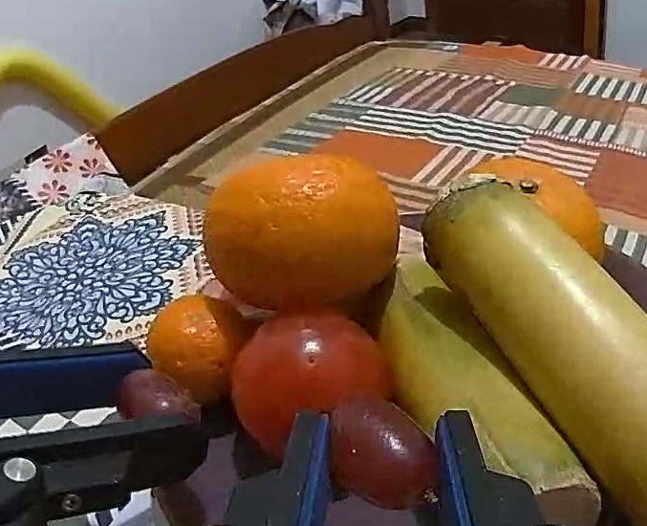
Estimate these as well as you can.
**Is point (293,255) at a shallower depth than point (402,106)? True or false?**
True.

**How far is point (280,356) from me, looking through this camera, in centimetres? Tell me briefly.**
About 16.4cm.

**camera to point (130,180) longer than camera to point (24,449)? True or false?**
True.

**Which lies at a shorter distance from the camera: point (31,266) or point (125,19)? Tell me briefly.**
The closer one is point (31,266).

**Give me the direct distance from point (125,19) to point (402,106). Use centimetres. Tell me briefly.**
Best guess: 90.1cm.

**Could you work out the distance between point (293,255) and point (31,266), in centimetres? Tell me briefly.**
About 23.7cm.

